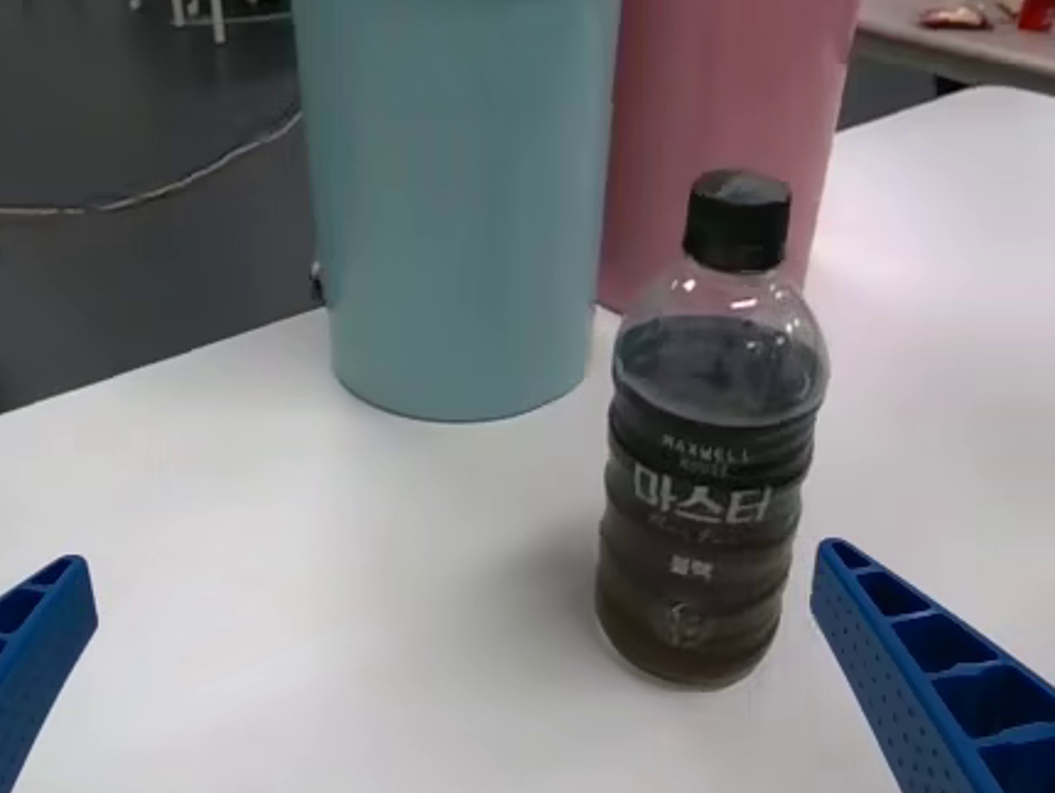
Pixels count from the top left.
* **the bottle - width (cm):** 6.7
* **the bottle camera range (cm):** 29.5
